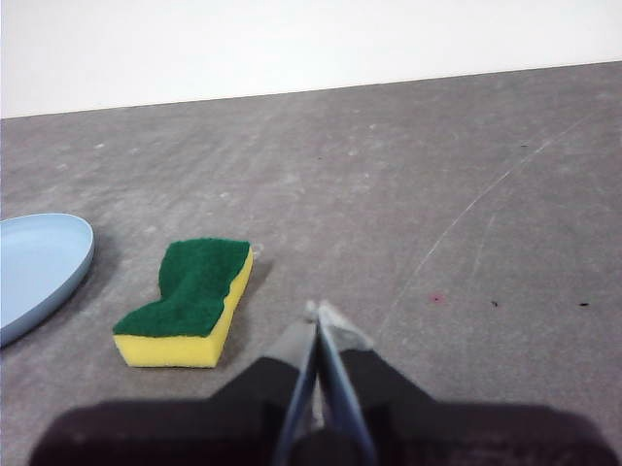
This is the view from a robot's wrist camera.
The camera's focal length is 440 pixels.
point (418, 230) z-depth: 37.1cm
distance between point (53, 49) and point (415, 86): 66.5cm
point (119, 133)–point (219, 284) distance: 52.7cm
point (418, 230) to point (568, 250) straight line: 11.0cm
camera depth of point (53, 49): 81.6cm
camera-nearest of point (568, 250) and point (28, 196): Point (568, 250)
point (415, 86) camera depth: 69.5cm
